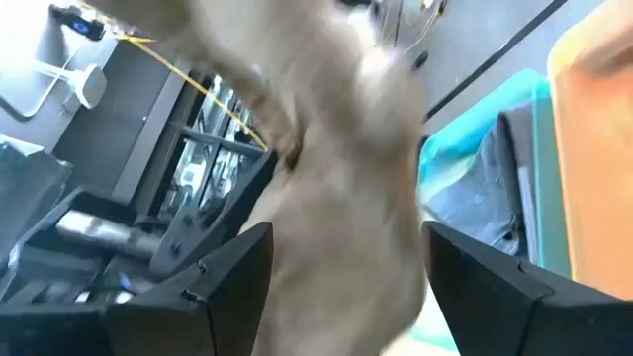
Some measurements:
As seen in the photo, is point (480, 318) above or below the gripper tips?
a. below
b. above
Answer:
a.
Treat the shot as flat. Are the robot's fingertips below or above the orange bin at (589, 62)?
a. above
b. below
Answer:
b.
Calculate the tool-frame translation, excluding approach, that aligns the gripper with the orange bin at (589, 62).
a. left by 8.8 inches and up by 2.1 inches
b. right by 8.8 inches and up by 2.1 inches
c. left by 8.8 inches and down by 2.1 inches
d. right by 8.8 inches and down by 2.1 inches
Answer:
b.
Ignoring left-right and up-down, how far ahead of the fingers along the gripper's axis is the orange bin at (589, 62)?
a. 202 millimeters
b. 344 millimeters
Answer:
a.
